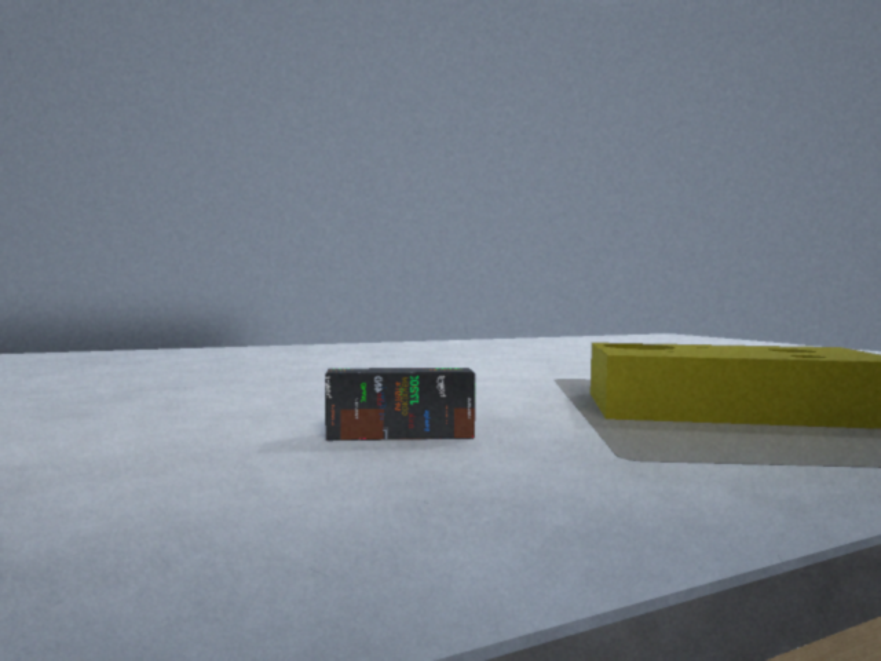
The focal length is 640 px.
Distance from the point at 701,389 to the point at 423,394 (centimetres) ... 18 centimetres
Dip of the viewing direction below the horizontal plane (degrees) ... 4 deg
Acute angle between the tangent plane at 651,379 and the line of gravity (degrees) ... 0 deg
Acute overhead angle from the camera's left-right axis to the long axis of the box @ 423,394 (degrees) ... 6 deg
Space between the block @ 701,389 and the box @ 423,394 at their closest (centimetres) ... 9 centimetres
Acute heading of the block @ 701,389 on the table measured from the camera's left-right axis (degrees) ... 8 deg
